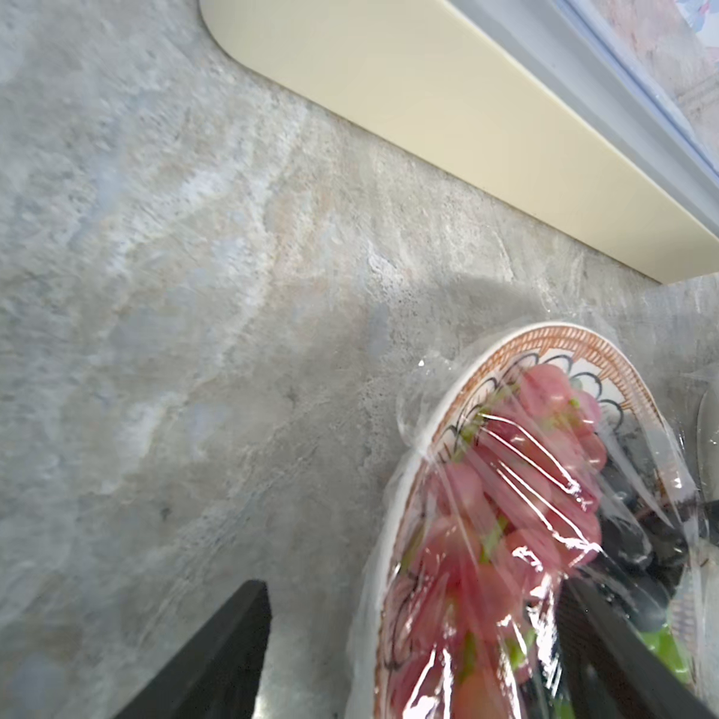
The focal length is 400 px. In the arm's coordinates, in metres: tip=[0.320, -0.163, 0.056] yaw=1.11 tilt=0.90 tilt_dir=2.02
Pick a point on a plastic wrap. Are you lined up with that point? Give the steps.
Plastic wrap: at (542, 485)
Going straight down, the gripper lands at: (335, 556)
Gap right in the picture ≈ 0.053 m
Gap up in the picture ≈ 0.021 m
Picture right, in the arm's axes = (cos(yaw), sin(yaw)) = (cos(1.11), sin(1.11)) = (0.445, 0.896)
Picture up, in the arm's axes = (-sin(yaw), cos(yaw)) = (-0.896, 0.445)
Move = gap right × picture right + gap up × picture up = 0.053 × (0.445, 0.896) + 0.021 × (-0.896, 0.445) = (0.005, 0.057) m
Goal = tip + move = (0.320, -0.163) + (0.005, 0.057) = (0.325, -0.106) m
Length of the move = √(0.005² + 0.057²) = 0.057 m
Lined up (within 0.02 m)? 0.057 ≥ 0.02, so no
